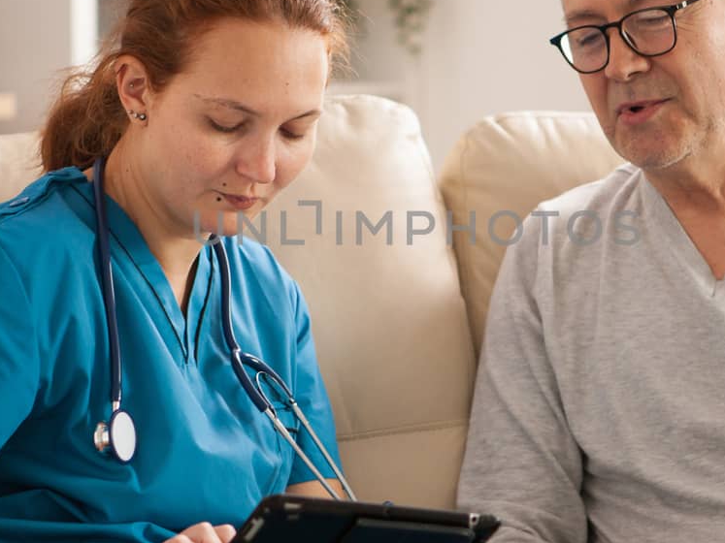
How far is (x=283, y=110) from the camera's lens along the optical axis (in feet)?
4.69

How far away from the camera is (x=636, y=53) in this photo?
166 cm

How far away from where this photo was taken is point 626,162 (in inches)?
76.8

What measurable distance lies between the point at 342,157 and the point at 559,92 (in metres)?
1.94

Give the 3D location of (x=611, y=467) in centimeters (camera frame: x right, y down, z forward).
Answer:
(25, 20, 170)

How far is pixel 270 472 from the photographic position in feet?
5.02

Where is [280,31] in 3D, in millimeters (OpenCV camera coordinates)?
(-68, -201, 1425)

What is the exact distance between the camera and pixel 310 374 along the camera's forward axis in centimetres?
162

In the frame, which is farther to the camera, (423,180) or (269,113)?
(423,180)

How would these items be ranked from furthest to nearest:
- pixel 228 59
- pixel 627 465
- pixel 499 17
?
pixel 499 17 → pixel 627 465 → pixel 228 59

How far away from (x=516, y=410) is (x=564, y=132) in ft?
1.32

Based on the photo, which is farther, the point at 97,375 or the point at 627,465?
the point at 627,465

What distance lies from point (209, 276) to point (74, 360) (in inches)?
7.6

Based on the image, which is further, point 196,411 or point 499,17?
point 499,17

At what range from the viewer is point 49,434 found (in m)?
1.41

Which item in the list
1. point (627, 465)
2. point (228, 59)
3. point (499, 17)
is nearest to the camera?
point (228, 59)

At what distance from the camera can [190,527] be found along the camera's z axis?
1.38 metres

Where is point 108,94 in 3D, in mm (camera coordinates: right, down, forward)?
(-228, -159, 1531)

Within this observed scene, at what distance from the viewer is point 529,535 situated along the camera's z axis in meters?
1.68

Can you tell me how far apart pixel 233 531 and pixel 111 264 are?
0.25 meters

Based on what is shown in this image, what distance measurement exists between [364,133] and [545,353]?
0.34 metres

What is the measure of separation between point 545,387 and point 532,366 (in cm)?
3

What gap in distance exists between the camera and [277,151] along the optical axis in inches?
57.0
